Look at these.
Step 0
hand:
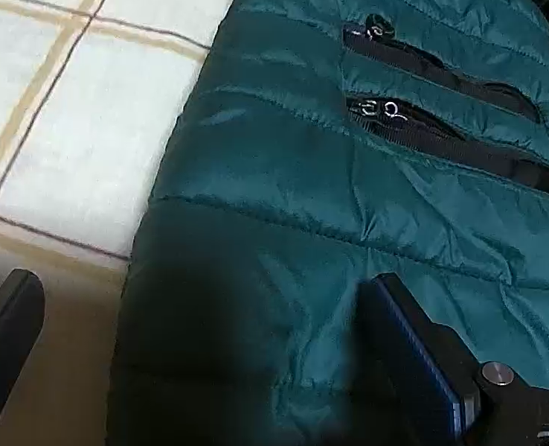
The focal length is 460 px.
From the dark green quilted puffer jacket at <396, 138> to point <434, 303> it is 5.9 cm.
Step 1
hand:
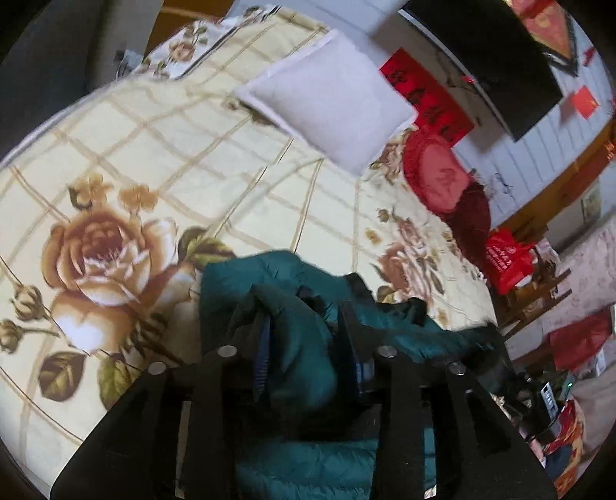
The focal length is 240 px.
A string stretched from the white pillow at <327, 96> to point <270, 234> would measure 40.2 cm.
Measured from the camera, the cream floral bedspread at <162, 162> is 27.2 cm away.
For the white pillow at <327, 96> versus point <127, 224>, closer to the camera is point <127, 224>.
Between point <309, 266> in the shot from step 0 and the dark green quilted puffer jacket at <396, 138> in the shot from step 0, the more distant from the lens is the dark green quilted puffer jacket at <396, 138> in the shot from step 0.
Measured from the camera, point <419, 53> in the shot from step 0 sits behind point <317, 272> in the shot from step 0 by 6.3 cm.
